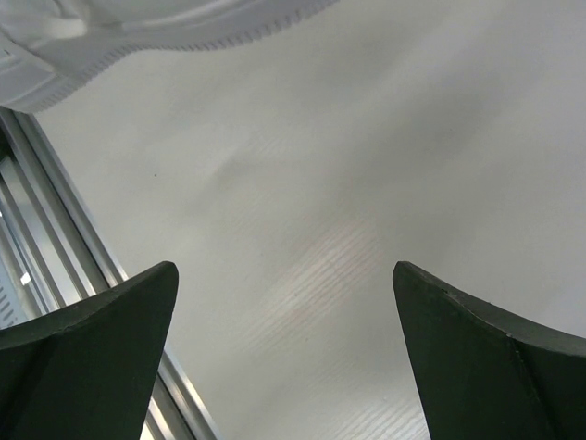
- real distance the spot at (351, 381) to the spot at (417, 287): 20 cm.
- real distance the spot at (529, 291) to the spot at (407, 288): 19 cm.
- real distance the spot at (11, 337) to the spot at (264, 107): 32 cm.
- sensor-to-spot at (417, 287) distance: 12 cm.
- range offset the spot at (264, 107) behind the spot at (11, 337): 29 cm.
